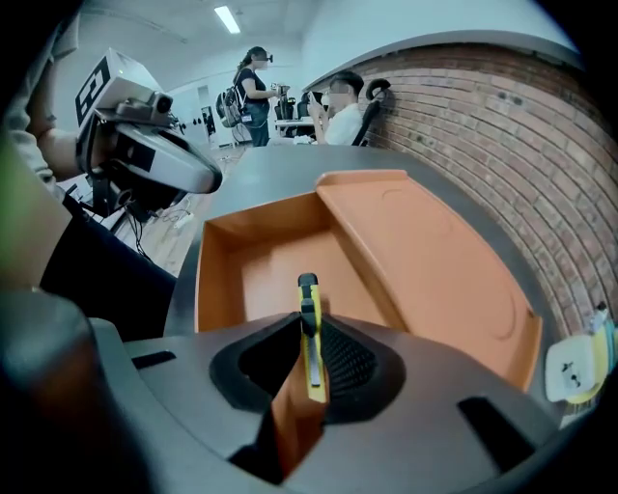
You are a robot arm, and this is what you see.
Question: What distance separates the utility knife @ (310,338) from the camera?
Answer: The utility knife @ (310,338) has a depth from the camera of 10.5 cm.

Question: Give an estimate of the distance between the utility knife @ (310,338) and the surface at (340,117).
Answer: A straight line from the utility knife @ (310,338) to the surface at (340,117) would be 111.2 cm long.

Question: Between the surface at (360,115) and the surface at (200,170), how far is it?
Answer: Straight-line distance, the surface at (200,170) to the surface at (360,115): 107.3 cm.

